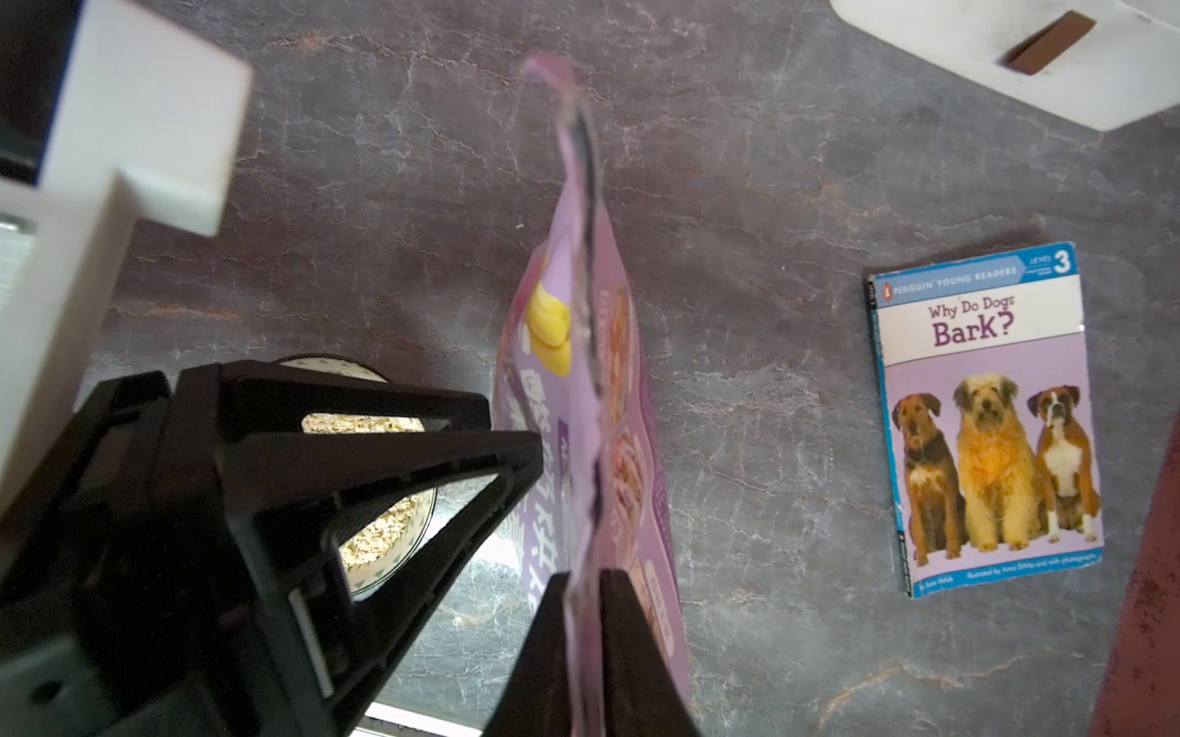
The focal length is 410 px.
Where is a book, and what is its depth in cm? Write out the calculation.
Position in the image: (984, 414)
Edge pixels: (970, 258), (1010, 578)
Size in the image = √((1010 − 970)² + (578 − 258)²) = 322 px
Physical size ≈ 22.8 cm
Distance from the camera = focal length × physical size / size in the image = 410 × 22.8 / 322 = 29.0 cm
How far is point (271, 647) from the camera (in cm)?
7.9
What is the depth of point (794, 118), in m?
0.303
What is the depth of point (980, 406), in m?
0.311
